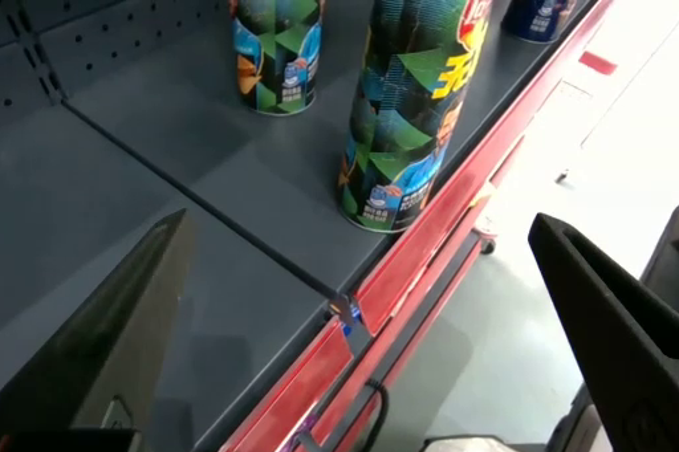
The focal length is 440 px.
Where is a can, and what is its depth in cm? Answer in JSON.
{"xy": [429, 32], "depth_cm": 20.3}
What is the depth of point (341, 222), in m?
0.31
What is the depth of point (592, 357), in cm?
10.3
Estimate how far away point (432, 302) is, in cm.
124.8
